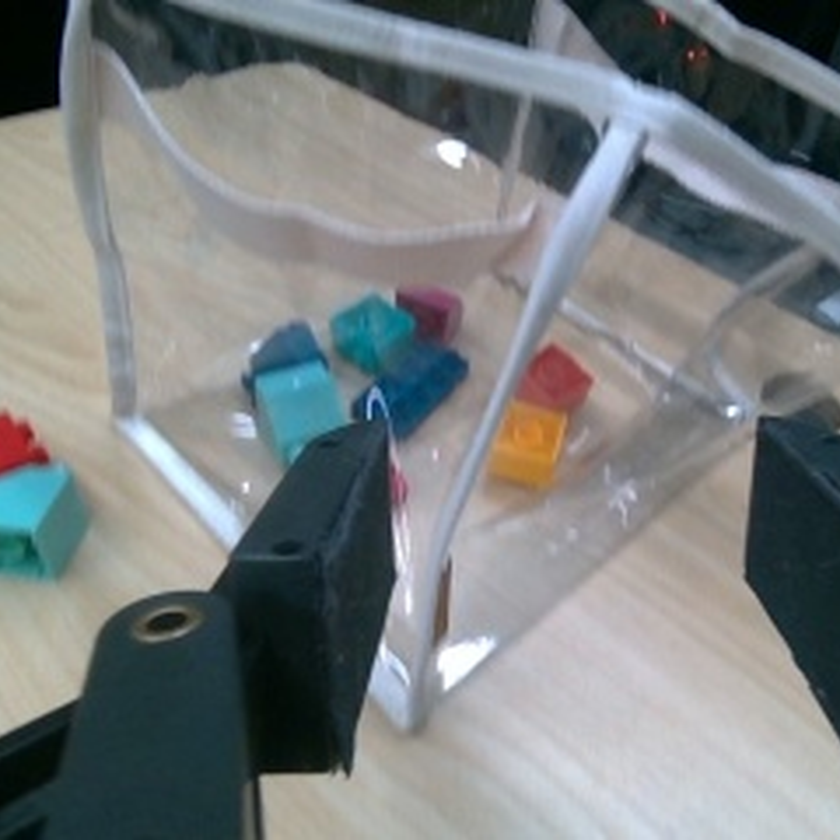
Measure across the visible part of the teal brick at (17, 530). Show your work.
Physical span ≈ 4.0 cm
Opposite edges: (17, 470), (17, 575)
Span in pixels = 575 − 470 = 105 px
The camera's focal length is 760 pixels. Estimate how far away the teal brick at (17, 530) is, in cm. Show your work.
Distance from the camera = focal length × physical span ÷ span in pixels = 760 × 4.0 ÷ 105 = 29.0 cm
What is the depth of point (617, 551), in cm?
33.7
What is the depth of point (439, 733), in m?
0.268
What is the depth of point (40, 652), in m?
0.267
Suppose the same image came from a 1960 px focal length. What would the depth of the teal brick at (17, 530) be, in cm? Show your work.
Distance from the camera = focal length × physical span ÷ span in pixels = 1960 × 4.0 ÷ 105 = 74.7 cm
